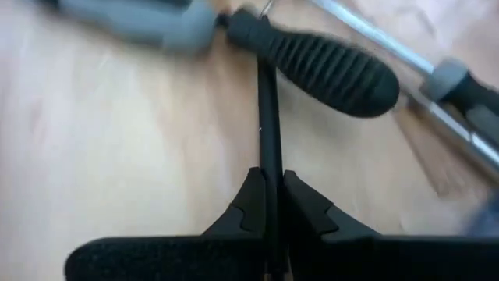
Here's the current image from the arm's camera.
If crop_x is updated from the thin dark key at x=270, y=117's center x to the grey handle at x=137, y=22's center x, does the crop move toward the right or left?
Left

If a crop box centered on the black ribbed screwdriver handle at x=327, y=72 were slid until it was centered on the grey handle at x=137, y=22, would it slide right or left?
Left

